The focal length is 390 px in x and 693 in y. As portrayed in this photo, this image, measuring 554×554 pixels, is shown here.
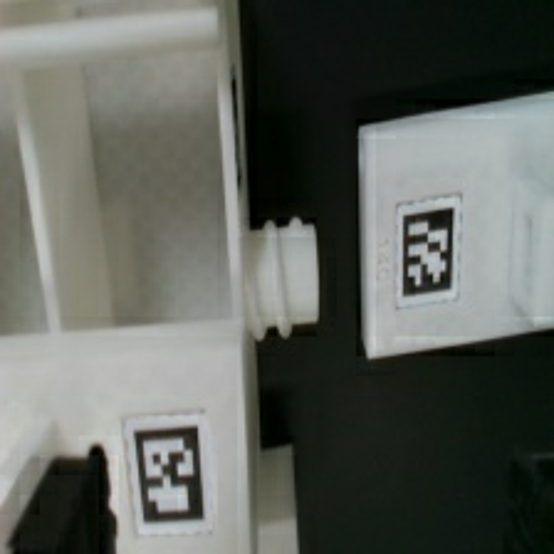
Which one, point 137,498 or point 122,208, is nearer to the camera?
point 137,498

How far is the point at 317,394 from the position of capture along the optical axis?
0.184 m

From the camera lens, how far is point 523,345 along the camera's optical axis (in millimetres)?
181

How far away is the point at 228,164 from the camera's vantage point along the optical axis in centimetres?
11.7

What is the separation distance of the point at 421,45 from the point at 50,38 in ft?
0.419

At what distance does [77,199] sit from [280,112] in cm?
7.9

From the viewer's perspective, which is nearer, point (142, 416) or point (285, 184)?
point (142, 416)

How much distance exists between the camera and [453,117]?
0.500 ft

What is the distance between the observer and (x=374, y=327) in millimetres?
165

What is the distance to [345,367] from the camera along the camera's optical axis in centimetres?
18.2

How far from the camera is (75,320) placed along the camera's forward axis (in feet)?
0.460

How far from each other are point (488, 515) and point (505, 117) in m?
0.117

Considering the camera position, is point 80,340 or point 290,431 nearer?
point 80,340

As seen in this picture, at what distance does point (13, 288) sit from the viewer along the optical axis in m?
0.169

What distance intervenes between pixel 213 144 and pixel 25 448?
0.088 m

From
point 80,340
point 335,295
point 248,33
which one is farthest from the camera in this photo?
point 335,295

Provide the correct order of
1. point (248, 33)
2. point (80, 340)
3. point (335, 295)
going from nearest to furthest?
point (80, 340)
point (248, 33)
point (335, 295)

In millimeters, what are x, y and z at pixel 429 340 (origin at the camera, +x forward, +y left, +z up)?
(166, -63, -16)

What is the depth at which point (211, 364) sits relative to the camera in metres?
0.116

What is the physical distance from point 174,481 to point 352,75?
107 millimetres

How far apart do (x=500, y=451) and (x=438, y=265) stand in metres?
0.075

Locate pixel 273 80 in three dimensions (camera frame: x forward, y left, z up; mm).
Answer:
(155, 3, 43)

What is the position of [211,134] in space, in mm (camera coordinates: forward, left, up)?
(159, 28, 32)
